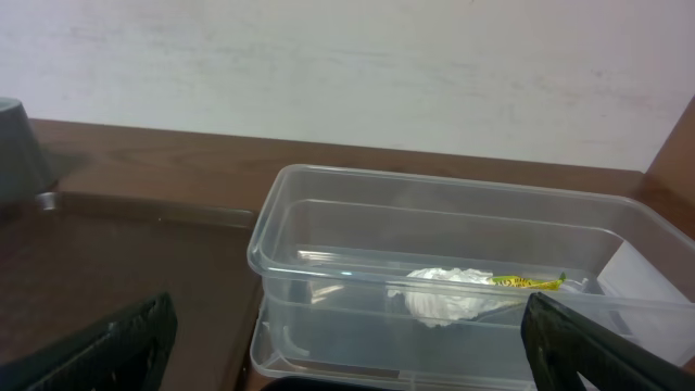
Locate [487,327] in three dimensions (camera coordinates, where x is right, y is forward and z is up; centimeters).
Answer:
(8.8, 21.6, -8.2)

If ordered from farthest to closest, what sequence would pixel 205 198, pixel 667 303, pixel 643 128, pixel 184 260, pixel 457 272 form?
pixel 643 128
pixel 205 198
pixel 184 260
pixel 457 272
pixel 667 303

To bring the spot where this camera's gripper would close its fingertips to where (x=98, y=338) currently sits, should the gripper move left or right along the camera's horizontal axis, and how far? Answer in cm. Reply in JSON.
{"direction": "left", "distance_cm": 4.8}

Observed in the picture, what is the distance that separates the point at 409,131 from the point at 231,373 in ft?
1.53

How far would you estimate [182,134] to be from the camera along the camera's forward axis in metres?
0.59

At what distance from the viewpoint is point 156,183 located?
45.3 centimetres

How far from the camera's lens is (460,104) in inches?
22.69

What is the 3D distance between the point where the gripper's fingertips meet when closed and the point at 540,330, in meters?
0.05

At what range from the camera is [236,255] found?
34.5 centimetres

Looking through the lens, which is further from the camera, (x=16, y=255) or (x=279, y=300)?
(x=16, y=255)

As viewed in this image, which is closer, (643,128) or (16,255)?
(16,255)

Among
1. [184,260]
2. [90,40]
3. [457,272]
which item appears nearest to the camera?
[457,272]

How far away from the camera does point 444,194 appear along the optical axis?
0.32 m

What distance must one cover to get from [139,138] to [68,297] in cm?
34.5

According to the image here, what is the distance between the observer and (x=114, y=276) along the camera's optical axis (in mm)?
311

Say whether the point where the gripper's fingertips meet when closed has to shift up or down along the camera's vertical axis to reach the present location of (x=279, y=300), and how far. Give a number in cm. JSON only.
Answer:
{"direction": "down", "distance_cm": 3.0}

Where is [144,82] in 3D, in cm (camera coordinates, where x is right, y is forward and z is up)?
(-32.4, 56.8, 18.2)

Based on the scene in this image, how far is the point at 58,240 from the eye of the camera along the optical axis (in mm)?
344

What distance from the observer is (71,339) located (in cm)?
6.7

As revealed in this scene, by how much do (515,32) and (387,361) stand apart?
0.50 metres

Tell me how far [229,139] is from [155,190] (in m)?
0.18

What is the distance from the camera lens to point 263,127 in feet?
1.99

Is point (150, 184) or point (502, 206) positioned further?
point (150, 184)

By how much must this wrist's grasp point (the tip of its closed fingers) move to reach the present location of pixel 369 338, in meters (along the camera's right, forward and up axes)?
(0.017, 0.137, -0.060)

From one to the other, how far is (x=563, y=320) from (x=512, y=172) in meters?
0.55

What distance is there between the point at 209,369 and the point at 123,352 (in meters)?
0.20

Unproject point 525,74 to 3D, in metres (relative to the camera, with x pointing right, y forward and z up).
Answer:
(0.283, 0.548, 0.187)
